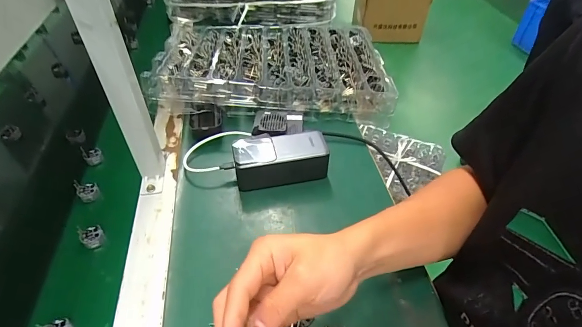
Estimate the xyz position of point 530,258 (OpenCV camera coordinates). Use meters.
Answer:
(0.175, 0.069, 0.249)

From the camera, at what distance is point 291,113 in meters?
0.55

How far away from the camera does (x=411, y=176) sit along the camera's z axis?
3.649 ft

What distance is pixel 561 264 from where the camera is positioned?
0.22 metres

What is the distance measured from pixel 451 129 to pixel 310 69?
7.786ft

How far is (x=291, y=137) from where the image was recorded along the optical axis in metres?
0.48

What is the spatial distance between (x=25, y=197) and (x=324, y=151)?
0.55 metres

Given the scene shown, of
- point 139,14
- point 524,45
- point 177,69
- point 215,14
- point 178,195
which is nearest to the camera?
point 178,195

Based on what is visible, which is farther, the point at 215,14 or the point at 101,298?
the point at 215,14

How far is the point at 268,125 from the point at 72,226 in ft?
0.98

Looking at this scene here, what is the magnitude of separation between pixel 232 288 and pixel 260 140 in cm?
26.2

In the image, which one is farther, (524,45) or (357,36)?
(524,45)

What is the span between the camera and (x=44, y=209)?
1.997 ft

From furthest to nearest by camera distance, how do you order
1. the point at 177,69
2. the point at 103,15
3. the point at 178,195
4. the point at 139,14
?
1. the point at 139,14
2. the point at 177,69
3. the point at 178,195
4. the point at 103,15

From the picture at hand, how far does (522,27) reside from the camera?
7.435 ft

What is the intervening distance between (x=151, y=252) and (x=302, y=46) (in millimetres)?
475

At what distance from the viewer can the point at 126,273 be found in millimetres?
377

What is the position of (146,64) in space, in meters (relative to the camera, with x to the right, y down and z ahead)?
(-0.334, -0.227, 0.786)

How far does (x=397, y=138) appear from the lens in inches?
47.13

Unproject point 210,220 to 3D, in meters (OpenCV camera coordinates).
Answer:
(-0.104, 0.073, 0.434)

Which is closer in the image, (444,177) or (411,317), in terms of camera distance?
(411,317)

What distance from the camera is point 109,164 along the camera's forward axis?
0.53 metres

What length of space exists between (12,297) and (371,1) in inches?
88.58
